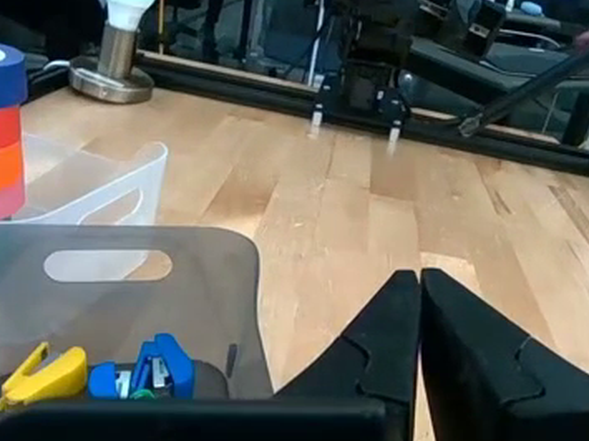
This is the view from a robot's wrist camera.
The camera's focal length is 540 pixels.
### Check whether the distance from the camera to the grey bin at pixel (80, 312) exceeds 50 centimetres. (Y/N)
N.

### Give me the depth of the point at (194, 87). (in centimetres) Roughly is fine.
74 centimetres.

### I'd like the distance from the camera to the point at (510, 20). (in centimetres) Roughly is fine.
115 centimetres.

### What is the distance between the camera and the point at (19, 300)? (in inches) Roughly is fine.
11 inches.

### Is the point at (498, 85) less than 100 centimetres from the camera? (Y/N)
Y.

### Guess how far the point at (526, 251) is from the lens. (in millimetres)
495 millimetres.

